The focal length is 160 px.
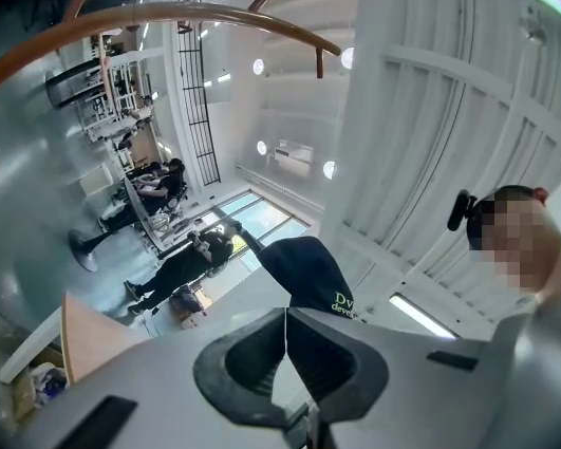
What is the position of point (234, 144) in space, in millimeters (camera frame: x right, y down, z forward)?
(-2018, -3494, 6415)

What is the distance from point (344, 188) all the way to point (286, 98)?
200.27 inches

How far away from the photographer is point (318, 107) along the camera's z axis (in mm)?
4225

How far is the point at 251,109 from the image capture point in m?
5.720

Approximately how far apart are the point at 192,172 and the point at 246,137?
8.827 feet

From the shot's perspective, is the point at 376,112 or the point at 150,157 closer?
the point at 376,112

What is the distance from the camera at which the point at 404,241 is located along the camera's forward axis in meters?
1.583

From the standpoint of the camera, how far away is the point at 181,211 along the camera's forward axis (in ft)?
17.010

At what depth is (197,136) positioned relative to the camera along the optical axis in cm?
521.0

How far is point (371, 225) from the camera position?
1833 mm

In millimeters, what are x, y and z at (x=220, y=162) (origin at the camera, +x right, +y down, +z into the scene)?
(-2590, -2694, 6432)

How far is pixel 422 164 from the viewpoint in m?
1.124

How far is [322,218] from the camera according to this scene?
81.54 inches

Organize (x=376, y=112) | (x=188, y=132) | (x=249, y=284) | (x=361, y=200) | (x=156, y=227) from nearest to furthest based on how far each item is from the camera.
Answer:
(x=376, y=112)
(x=156, y=227)
(x=361, y=200)
(x=249, y=284)
(x=188, y=132)

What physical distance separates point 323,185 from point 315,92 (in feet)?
9.814

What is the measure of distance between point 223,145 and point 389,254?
6.840 m

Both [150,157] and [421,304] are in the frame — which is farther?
[150,157]
